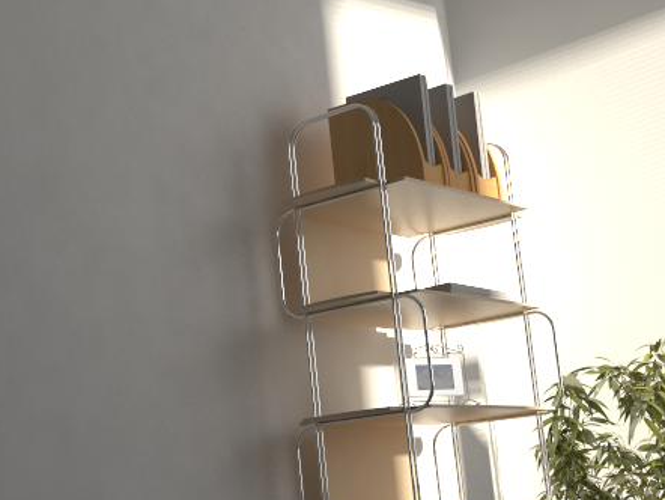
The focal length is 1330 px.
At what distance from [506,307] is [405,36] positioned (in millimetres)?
1014

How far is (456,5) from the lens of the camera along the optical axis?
16.2 ft

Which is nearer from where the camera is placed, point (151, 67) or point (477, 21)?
point (151, 67)

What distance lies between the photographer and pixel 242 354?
9.99 feet

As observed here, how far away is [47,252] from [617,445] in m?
2.56

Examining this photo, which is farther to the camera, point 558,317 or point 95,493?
point 558,317

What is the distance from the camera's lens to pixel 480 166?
133 inches

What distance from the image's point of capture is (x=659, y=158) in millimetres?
4723

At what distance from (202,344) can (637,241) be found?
2.19 metres

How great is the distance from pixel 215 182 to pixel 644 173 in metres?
2.10

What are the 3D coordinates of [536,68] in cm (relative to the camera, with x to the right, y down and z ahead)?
(71, -63, 485)

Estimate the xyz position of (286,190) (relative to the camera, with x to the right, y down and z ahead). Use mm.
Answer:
(-114, -146, 3309)

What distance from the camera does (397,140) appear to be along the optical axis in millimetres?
3164

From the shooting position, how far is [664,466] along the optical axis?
4102 mm

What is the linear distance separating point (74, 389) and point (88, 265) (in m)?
0.26

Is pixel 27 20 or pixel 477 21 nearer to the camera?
pixel 27 20

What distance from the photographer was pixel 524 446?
182 inches

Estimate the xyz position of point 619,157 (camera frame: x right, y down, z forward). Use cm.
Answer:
(97, -31, 475)

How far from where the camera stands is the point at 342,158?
325cm

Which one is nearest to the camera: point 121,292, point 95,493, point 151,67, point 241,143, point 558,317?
point 95,493

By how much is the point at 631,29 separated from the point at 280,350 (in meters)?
2.24

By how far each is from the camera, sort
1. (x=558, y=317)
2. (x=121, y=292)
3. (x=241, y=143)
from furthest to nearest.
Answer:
(x=558, y=317) → (x=241, y=143) → (x=121, y=292)

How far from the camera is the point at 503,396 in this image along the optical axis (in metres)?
4.66
